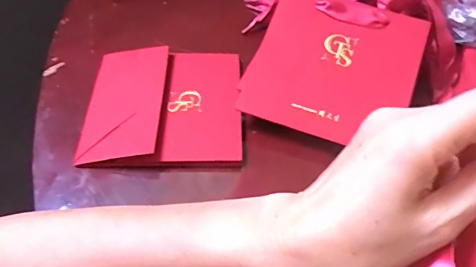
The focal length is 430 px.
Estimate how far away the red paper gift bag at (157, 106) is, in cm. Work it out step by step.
Edge pixels: (85, 115), (242, 115)
Physical size ≈ 14.3 cm
Apparent size = 242 - 85 = 157 px
Depth = focal length * physical size / apparent size = 430 * 14.3 / 157 = 39.2 cm
